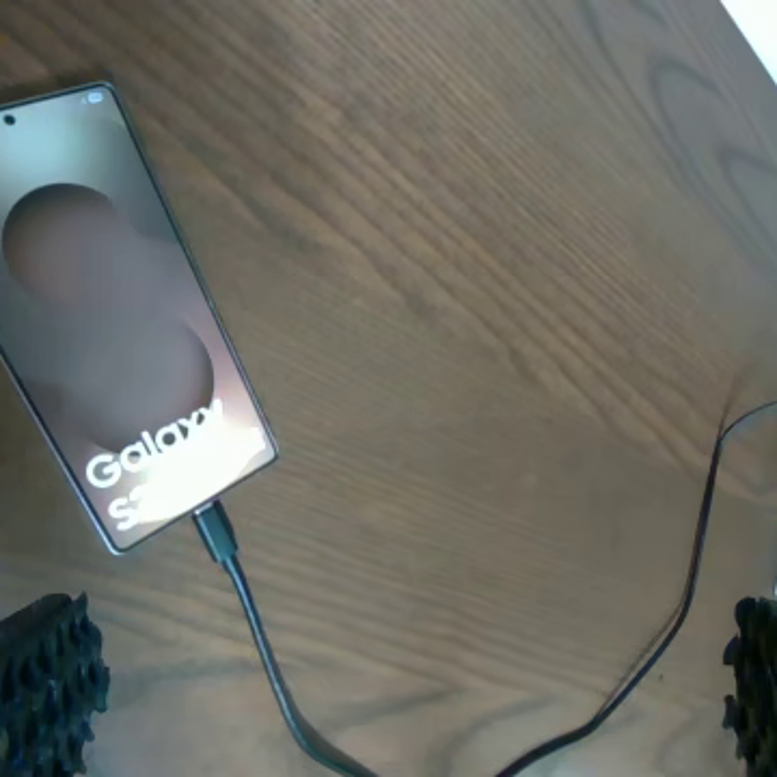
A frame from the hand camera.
### Quick check: fingertips to the phone located at (22, 173), along the approach axis, how far in cm? Reply in plain English.
17.6 centimeters more.

### State the lateral offset of the phone located at (22, 173) with respect to the gripper tips. [cm] Reply in plain English.
Roughly 13.9 centimeters to the left for the phone located at (22, 173).

### How far up or down in the gripper frame must the TCP shift to be aligned with the phone located at (22, 173) in cm? Reply in plain English.
Approximately 3.4 centimeters up.

